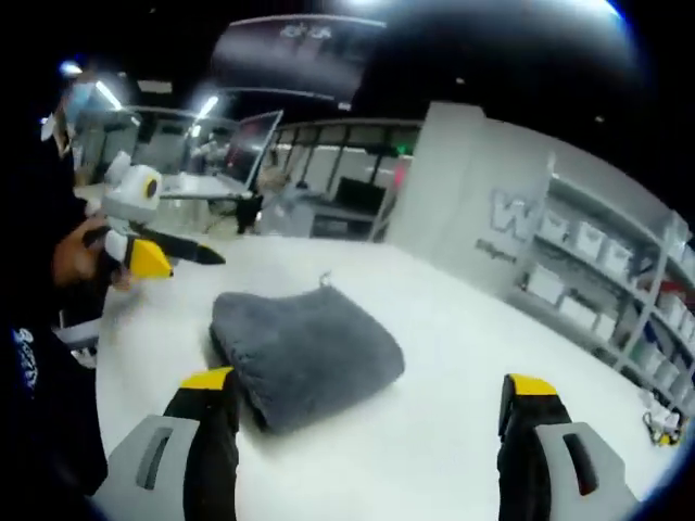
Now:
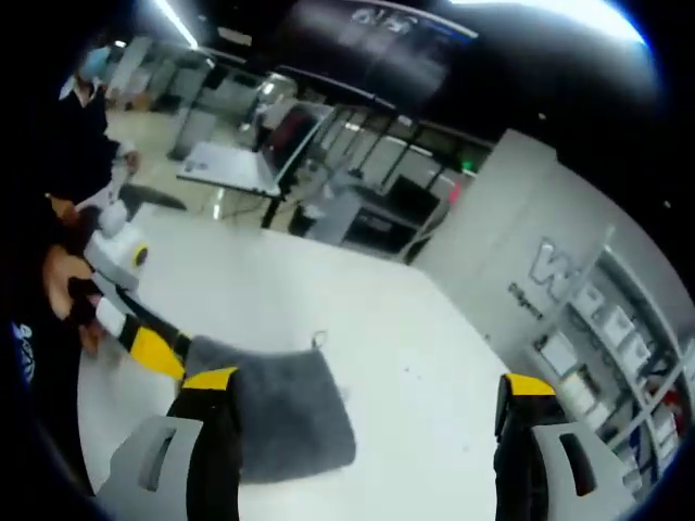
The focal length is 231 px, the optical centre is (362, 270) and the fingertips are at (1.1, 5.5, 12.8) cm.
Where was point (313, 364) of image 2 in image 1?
[329, 295]
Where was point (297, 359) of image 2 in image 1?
[317, 294]
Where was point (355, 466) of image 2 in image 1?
[405, 381]
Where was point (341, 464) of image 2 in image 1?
[394, 375]
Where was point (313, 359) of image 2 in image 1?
[327, 293]
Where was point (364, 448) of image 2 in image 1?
[409, 361]
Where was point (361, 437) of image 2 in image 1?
[404, 346]
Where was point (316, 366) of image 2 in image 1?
[333, 296]
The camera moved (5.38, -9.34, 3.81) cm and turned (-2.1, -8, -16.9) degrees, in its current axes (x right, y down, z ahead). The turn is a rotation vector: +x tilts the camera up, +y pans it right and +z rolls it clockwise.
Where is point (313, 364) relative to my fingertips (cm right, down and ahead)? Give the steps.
Same point in image 1: (329, 295)
Lens distortion: too large to triangulate
Depth: about 29.7 cm
Right of the camera: about -6.9 cm
Down from the camera: about 13.1 cm
Offset = (right, down, depth) - fingertips = (-6.9, 13.1, 29.7) - (1.1, 5.5, 12.8) = (-8.0, 7.6, 16.9) cm
Is that point where the fingertips would close? no
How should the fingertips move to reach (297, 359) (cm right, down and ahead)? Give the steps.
Same point in image 1: (317, 294)
Lens distortion: too large to triangulate
Depth: about 28.7 cm
Right of the camera: about -8.8 cm
Down from the camera: about 12.2 cm
Offset = (right, down, depth) - fingertips = (-8.8, 12.2, 28.7) - (1.1, 5.5, 12.8) = (-9.9, 6.7, 15.9) cm
Is that point where the fingertips would close? no
